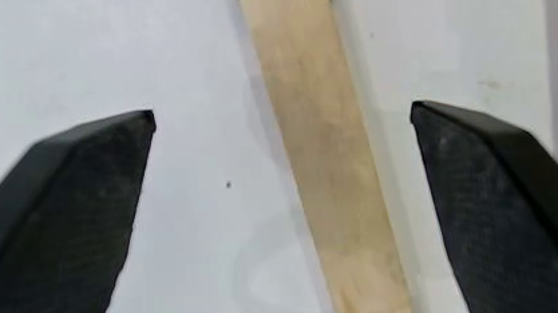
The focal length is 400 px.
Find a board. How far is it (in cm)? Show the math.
Position in the image: (285, 4)
Opposite edges: (295, 178), (373, 157)
Size in pixels = √((373 − 295)² + (178 − 157)²) = 81 px
True size ≈ 2.7 cm
Distance from the camera = focal length × true size ÷ size in pixels = 400 × 2.7 ÷ 81 = 13.3 cm
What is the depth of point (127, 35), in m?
0.14
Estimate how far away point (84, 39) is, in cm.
14.0
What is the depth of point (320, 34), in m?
0.13
